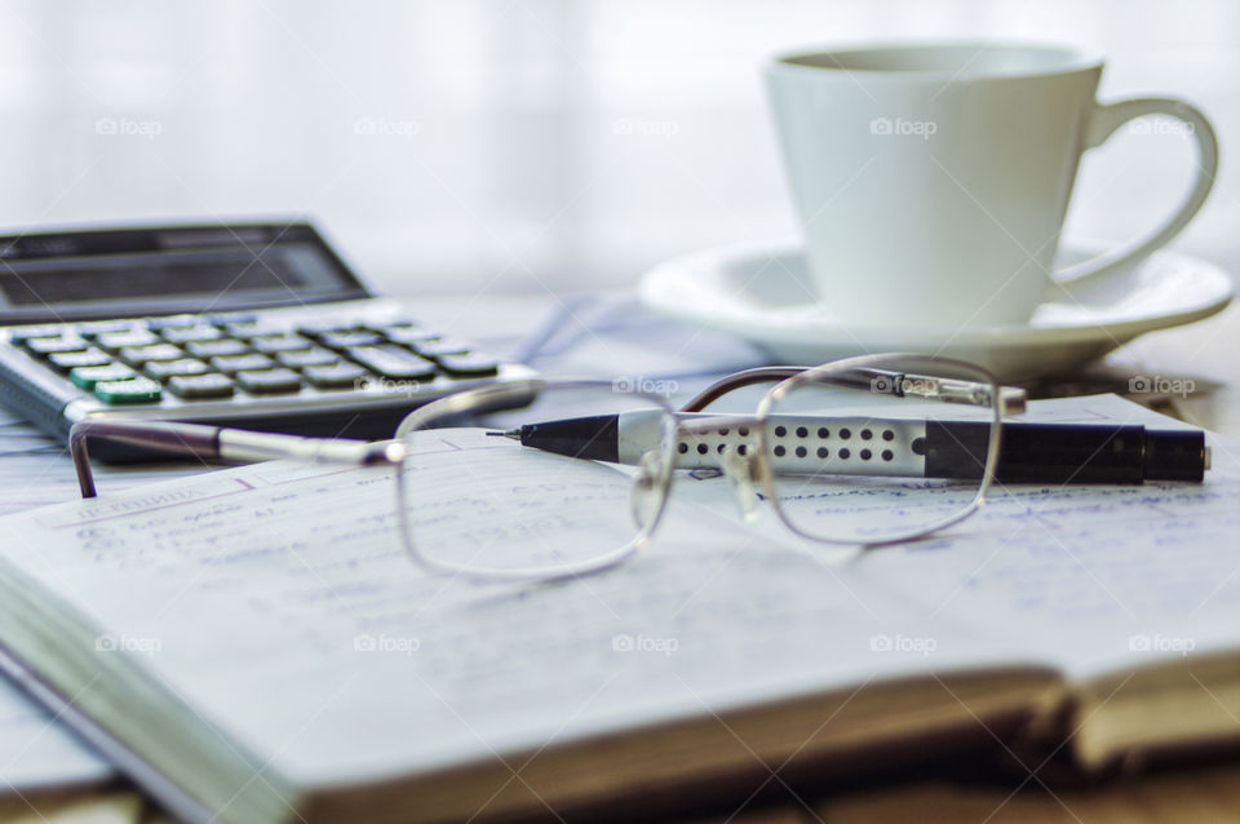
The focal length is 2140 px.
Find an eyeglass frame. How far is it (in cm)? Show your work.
Pixel: (456, 404)
Opposite edges: (75, 456), (999, 437)
Size in the image = √((999 − 75)² + (456 − 437)²) = 924 px
True size ≈ 17.3 cm
Depth = focal length × true size ÷ size in the image = 2140 × 17.3 ÷ 924 = 40.1 cm
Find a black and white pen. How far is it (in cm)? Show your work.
Pixel: (894, 447)
Opposite edges: (496, 432), (1209, 457)
Size in the image = √((1209 − 496)² + (457 − 432)²) = 713 px
True size ≈ 14.3 cm
Depth = focal length × true size ÷ size in the image = 2140 × 14.3 ÷ 713 = 42.9 cm
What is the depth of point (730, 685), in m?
0.327
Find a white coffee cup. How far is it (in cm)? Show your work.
Pixel: (951, 175)
Opposite edges: (788, 178), (1214, 163)
Size in the image = √((1214 − 788)² + (178 − 163)²) = 426 px
True size ≈ 10.3 cm
Depth = focal length × true size ÷ size in the image = 2140 × 10.3 ÷ 426 = 51.7 cm
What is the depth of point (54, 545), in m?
0.377
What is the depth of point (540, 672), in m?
0.333
